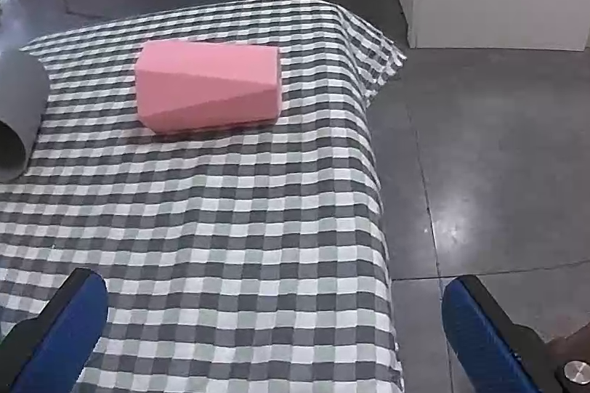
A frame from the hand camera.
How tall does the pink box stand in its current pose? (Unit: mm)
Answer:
It stands 60 millimetres high.
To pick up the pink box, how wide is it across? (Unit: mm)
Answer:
Roughly 60 millimetres.
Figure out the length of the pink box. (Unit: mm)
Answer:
It measures roughly 99 millimetres.
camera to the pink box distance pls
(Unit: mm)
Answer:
Looks like 295 millimetres.
